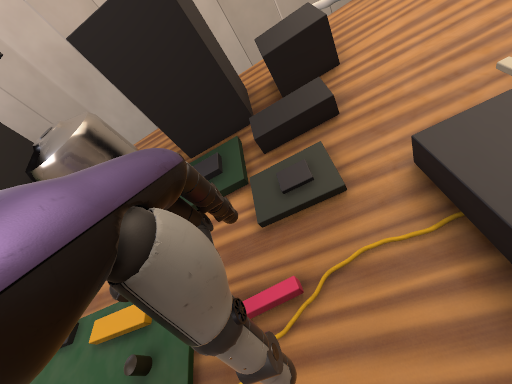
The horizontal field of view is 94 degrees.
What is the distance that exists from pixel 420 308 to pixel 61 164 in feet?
2.665

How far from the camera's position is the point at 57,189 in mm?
96

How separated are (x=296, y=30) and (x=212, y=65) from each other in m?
0.208

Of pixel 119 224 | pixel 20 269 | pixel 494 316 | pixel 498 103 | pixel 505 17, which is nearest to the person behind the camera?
pixel 20 269

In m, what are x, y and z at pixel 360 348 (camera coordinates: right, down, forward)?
(0.117, 0.176, 0.270)

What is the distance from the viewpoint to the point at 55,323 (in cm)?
7.7

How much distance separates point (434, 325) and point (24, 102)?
2434 mm

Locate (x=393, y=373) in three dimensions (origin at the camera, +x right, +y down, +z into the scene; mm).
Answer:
(141, 186, 245)

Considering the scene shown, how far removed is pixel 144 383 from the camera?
1.190 ft

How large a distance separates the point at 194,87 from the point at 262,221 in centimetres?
36.1

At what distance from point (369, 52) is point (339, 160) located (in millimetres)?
325

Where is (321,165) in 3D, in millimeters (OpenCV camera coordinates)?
(115, -47, 422)

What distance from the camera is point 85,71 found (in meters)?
1.599

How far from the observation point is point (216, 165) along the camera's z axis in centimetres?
54.7

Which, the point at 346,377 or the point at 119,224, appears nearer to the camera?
the point at 119,224

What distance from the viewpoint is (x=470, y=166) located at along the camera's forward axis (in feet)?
0.861

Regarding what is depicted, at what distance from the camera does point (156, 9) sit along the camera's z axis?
0.447 m

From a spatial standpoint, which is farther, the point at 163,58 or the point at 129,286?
the point at 163,58

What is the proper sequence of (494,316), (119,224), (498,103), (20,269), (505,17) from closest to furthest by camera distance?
(20,269) < (119,224) < (494,316) < (498,103) < (505,17)

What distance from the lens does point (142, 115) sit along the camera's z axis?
187.2 cm

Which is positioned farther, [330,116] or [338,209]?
[330,116]

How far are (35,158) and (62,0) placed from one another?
1.281 m

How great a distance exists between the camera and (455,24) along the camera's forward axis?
0.478 meters
